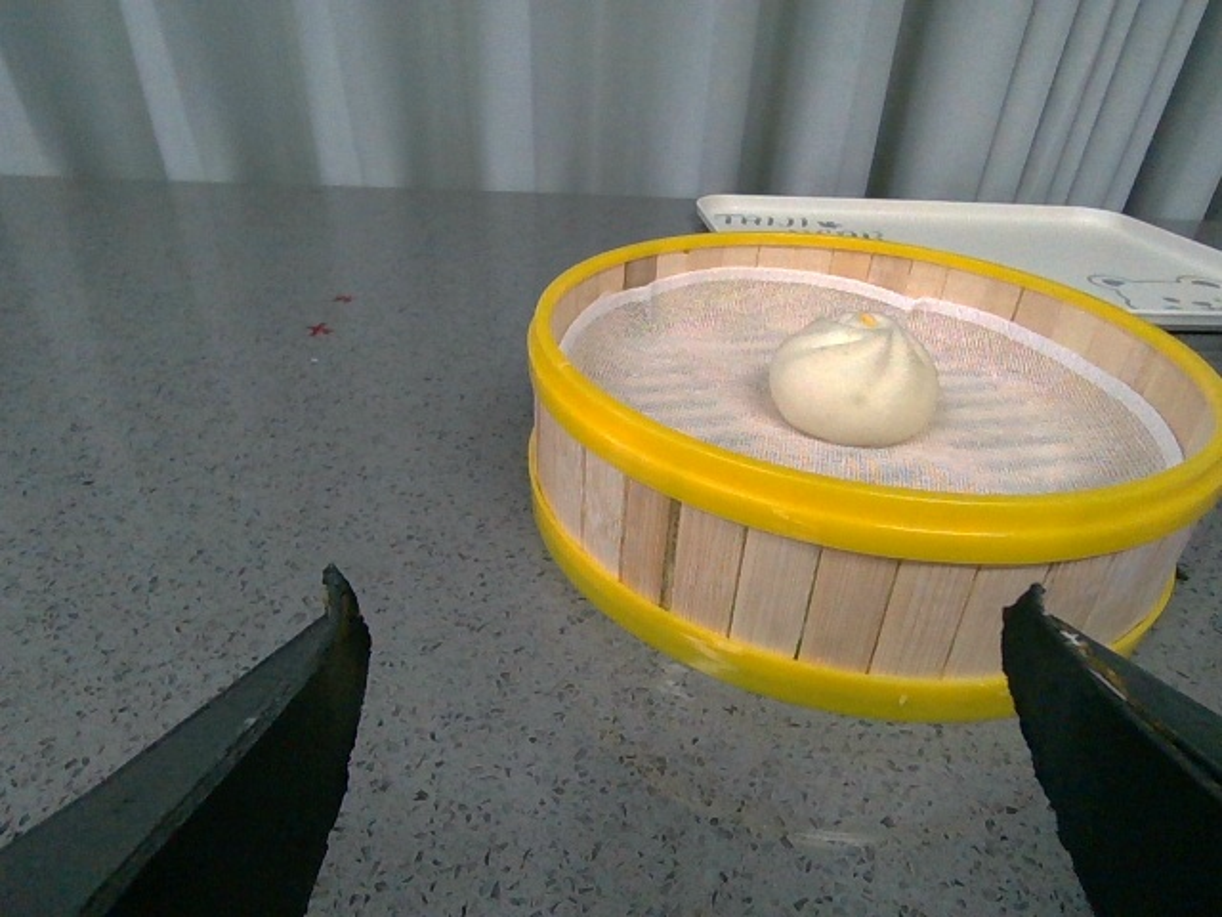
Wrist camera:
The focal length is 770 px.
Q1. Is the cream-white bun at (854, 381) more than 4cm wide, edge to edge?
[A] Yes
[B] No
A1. A

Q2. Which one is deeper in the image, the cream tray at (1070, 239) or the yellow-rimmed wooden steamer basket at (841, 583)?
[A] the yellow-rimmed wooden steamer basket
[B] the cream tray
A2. B

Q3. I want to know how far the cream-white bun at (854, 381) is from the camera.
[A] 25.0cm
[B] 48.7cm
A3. A

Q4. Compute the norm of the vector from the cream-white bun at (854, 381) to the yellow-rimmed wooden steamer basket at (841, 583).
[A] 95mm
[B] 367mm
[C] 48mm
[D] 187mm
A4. A

